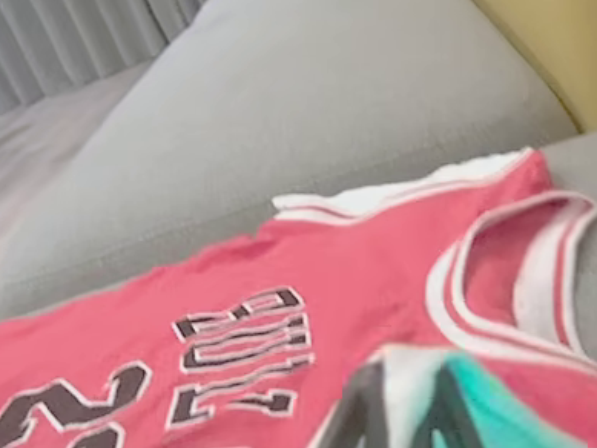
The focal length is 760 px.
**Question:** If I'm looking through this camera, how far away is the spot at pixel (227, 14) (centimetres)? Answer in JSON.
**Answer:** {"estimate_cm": 149.5}

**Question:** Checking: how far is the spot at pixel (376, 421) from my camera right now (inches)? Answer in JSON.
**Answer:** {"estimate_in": 3.5}

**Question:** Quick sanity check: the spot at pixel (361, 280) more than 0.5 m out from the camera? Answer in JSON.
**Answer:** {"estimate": false}

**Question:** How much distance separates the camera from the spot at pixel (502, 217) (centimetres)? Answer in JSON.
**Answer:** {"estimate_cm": 33.5}

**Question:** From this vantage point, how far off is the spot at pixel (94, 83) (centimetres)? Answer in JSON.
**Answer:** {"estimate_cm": 406.5}

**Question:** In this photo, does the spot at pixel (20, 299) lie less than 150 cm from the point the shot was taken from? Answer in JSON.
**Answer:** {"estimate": true}

